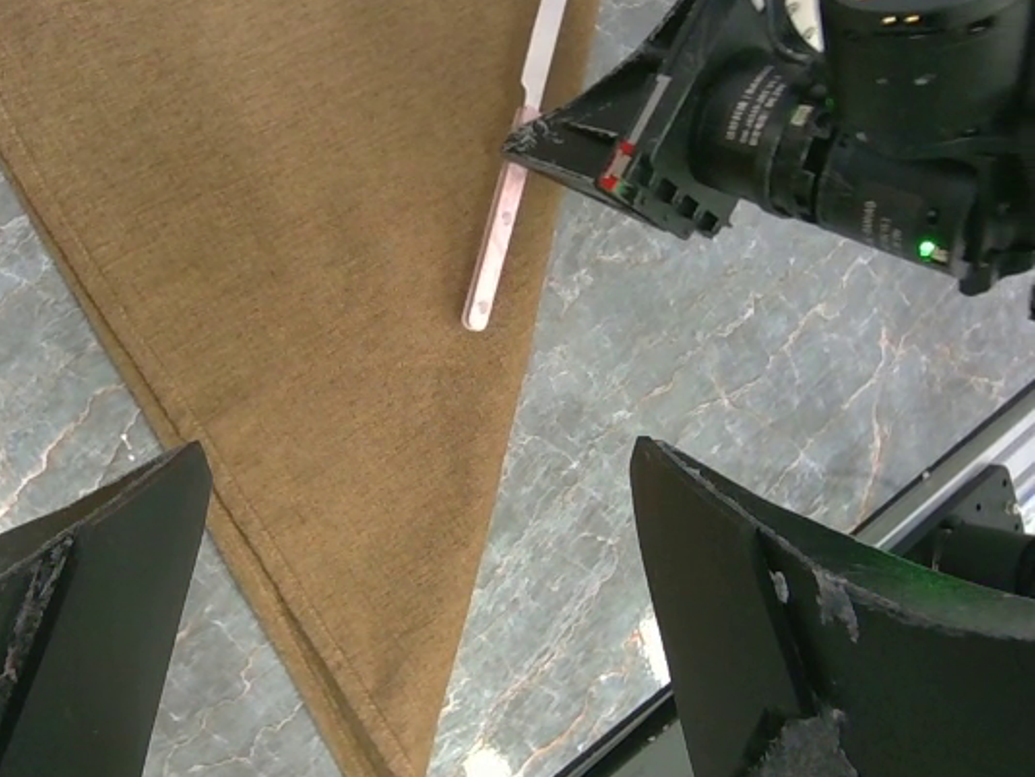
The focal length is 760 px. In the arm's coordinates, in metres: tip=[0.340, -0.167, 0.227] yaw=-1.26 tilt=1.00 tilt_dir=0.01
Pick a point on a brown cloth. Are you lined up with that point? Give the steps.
Brown cloth: pixel (245, 105)
Going straight down, the gripper lands at: (227, 429)
Gap right in the picture ≈ 0.006 m
Gap up in the picture ≈ 0.148 m
Picture right, in the arm's axes = (cos(yaw), sin(yaw)) = (cos(-1.26), sin(-1.26)) = (0.306, -0.952)
Picture up, in the arm's axes = (-sin(yaw), cos(yaw)) = (0.952, 0.306)
Move = gap right * picture right + gap up * picture up = 0.006 * (0.306, -0.952) + 0.148 * (0.952, 0.306) = (0.143, 0.040) m
New position = tip + move = (0.340, -0.167) + (0.143, 0.040) = (0.483, -0.127) m
Length of the move = sqrt(0.143^2 + 0.040^2) = 0.148 m
Lined up (within 0.02 m)? 0.148 >= 0.02, so no
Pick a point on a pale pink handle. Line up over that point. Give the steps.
Pale pink handle: pixel (506, 196)
Going straight down, the gripper lands at: (227, 429)
Gap right in the picture ≈ 0.138 m
Gap up in the picture ≈ 0.116 m
Picture right, in the arm's axes = (cos(yaw), sin(yaw)) = (cos(-1.26), sin(-1.26)) = (0.306, -0.952)
Picture up, in the arm's axes = (-sin(yaw), cos(yaw)) = (0.952, 0.306)
Move = gap right * picture right + gap up * picture up = 0.138 * (0.306, -0.952) + 0.116 * (0.952, 0.306) = (0.153, -0.096) m
New position = tip + move = (0.340, -0.167) + (0.153, -0.096) = (0.493, -0.263) m
Length of the move = sqrt(0.153^2 + (-0.096)^2) = 0.181 m
Already lined up (within 0.02 m)? 0.181 >= 0.02, so no
